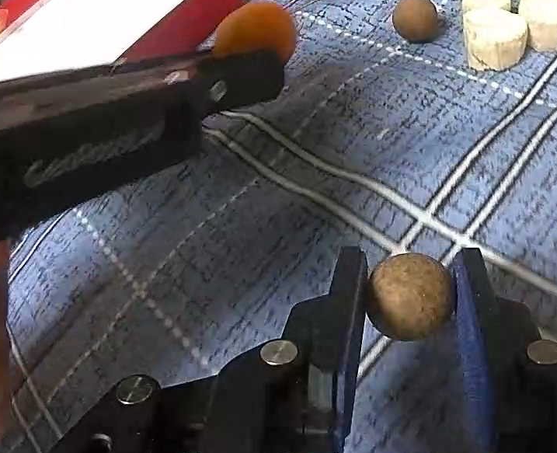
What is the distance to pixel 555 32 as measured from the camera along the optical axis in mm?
165

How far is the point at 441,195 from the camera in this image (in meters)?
0.158

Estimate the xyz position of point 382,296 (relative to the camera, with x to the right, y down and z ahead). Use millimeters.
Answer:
(24, 17, 109)

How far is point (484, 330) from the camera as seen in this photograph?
8.1 centimetres

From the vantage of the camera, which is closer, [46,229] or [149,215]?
[149,215]

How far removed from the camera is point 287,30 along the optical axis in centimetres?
17.0

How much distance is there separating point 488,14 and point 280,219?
4.90 inches

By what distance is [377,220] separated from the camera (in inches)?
6.40

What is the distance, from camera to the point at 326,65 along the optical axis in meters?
0.213

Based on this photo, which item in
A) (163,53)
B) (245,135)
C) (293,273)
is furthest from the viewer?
(163,53)

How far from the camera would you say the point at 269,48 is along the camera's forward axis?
166mm

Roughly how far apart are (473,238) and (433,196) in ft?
0.072

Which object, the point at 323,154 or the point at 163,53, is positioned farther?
the point at 163,53

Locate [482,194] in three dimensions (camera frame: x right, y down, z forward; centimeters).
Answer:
(6.9, -1.0, 15.2)

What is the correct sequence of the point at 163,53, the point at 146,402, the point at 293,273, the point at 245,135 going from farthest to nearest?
the point at 163,53
the point at 245,135
the point at 293,273
the point at 146,402

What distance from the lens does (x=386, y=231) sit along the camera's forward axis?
15.9 centimetres

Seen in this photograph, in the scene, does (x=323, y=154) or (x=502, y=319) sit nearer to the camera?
(x=502, y=319)

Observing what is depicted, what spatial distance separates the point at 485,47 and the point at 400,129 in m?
0.051

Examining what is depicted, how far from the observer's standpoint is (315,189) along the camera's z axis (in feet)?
0.587

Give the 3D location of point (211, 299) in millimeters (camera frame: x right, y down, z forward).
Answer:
(-25, 26, 171)

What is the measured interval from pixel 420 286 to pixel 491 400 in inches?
1.60

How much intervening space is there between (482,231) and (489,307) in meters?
0.066

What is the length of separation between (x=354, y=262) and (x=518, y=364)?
4.8 cm
